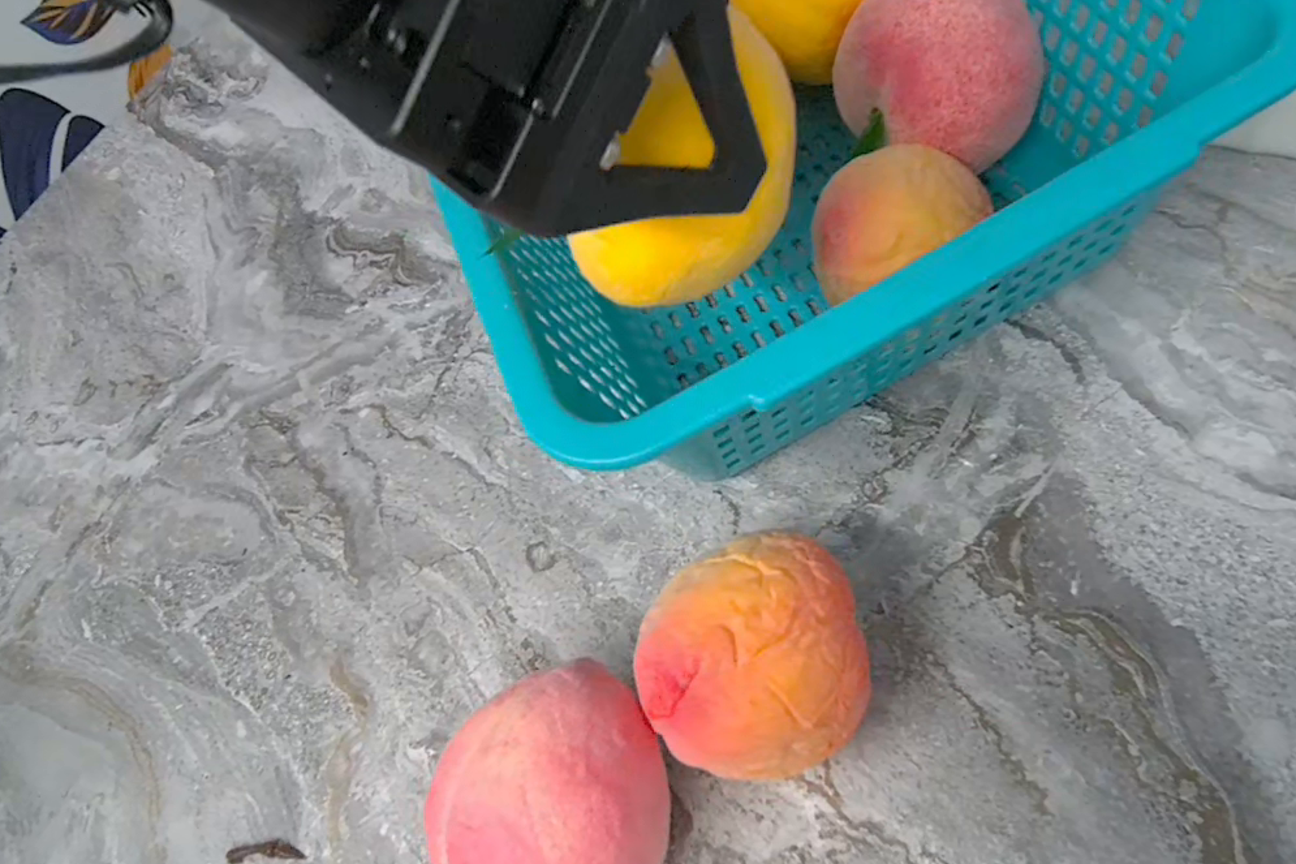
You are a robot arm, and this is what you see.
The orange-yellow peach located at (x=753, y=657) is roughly 6.8 centimetres across.
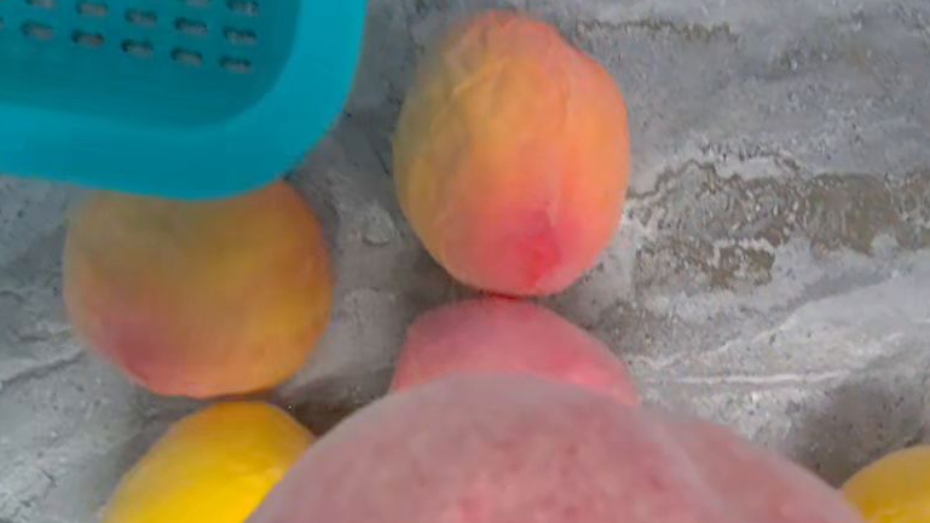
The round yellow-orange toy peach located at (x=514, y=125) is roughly 6.3 centimetres across.
